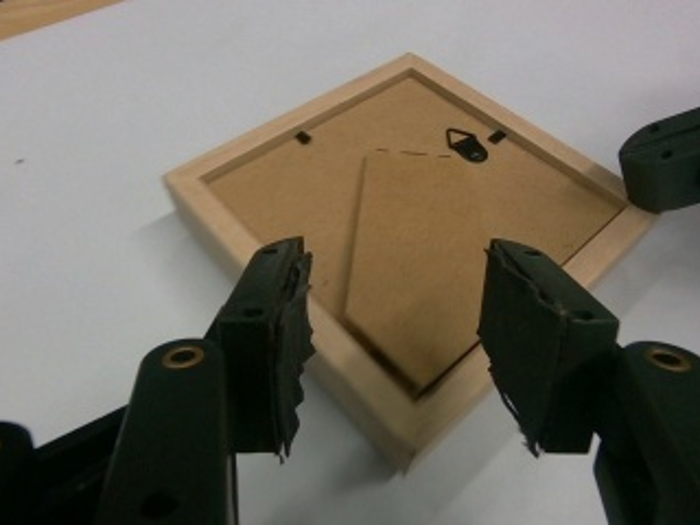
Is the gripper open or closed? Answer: The gripper is open, with a gap between its two fingers.
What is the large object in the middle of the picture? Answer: a wooden picture frame, back side up
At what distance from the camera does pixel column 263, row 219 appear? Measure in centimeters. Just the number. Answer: 15
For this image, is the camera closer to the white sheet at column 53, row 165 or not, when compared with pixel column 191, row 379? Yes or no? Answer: no
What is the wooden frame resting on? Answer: a white surface
